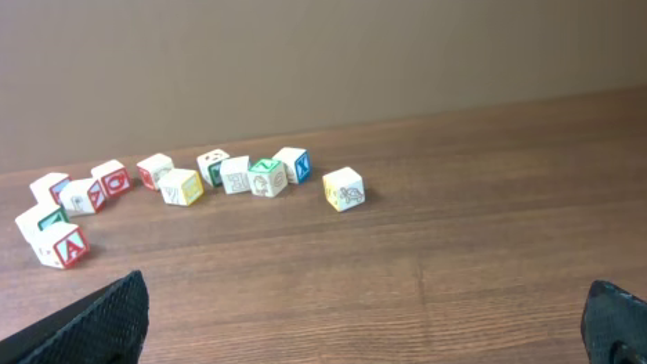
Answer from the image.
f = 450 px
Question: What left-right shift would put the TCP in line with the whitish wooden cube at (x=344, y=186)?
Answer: left 0.9 inches

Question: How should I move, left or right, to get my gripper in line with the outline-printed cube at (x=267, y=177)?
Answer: left

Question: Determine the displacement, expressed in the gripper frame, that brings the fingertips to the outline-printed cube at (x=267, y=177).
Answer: left 4.3 inches; down 6.6 inches; forward 13.7 inches

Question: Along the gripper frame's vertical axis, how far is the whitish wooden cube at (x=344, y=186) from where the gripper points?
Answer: down 6.2 inches

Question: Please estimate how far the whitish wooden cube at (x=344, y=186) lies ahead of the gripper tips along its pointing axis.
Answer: ~12.3 inches

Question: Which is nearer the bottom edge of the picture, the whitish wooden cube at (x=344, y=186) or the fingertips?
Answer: the fingertips

